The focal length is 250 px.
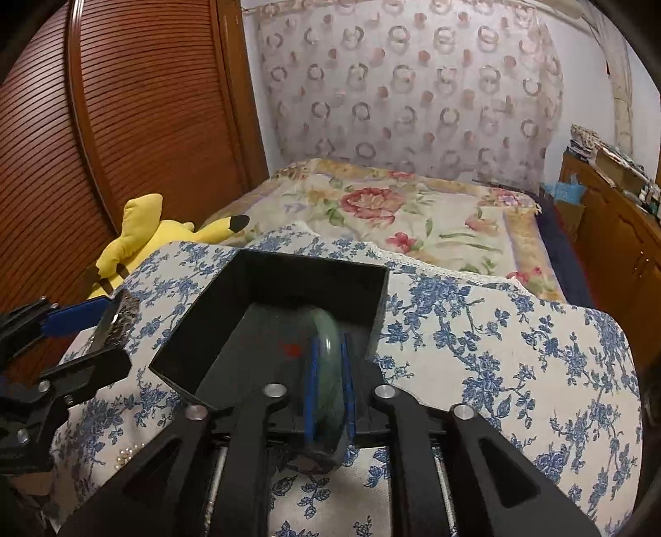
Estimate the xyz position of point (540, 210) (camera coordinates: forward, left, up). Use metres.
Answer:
(0.820, -0.951, 0.307)

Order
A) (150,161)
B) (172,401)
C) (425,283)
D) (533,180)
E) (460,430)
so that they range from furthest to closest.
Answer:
1. (533,180)
2. (150,161)
3. (425,283)
4. (172,401)
5. (460,430)

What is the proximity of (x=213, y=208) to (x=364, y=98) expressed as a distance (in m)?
1.352

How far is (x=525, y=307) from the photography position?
19.4 cm

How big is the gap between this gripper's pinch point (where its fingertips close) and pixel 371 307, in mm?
72

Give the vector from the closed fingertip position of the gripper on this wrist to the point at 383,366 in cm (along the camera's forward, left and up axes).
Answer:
(5.1, -4.0, -2.9)

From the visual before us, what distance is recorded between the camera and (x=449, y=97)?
1283 millimetres

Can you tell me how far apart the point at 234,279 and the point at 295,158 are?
6.978 ft

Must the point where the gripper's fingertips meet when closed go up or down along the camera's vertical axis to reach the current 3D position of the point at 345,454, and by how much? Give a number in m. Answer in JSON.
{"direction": "down", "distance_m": 0.072}

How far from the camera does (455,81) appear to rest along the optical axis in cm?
118.5

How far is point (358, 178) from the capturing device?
1173 mm

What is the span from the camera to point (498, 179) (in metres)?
1.508

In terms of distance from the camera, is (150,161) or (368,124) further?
(368,124)

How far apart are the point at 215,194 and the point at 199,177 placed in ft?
0.421

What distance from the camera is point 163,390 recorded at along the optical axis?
175mm

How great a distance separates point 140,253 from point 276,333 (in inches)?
20.84

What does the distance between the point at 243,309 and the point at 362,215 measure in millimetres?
755

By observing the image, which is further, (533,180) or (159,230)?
(533,180)

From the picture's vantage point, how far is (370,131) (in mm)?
1671

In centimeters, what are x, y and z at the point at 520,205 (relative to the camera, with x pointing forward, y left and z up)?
(87.4, -86.1, 33.2)

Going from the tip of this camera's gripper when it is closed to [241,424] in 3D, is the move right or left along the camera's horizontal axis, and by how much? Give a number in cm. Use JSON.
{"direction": "left", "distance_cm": 2.6}

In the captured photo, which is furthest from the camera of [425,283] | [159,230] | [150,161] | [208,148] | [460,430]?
[208,148]

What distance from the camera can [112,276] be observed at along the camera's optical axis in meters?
0.450

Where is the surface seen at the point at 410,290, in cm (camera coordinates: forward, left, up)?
(23.3, -7.7, -1.1)

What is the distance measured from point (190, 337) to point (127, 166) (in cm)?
82.5

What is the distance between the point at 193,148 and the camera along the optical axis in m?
0.845

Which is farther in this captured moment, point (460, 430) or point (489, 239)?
point (489, 239)
